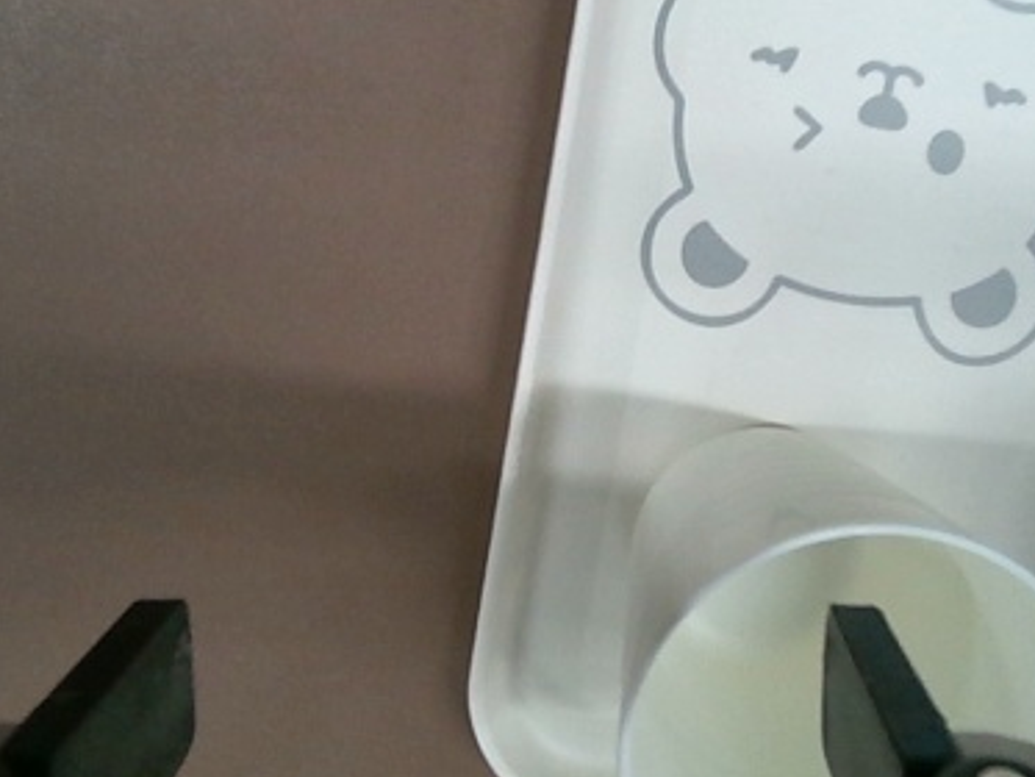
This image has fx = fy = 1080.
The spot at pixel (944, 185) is 0.000 m above the tabletop.
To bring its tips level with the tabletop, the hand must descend 0.081 m.
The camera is 0.236 m above the tabletop.
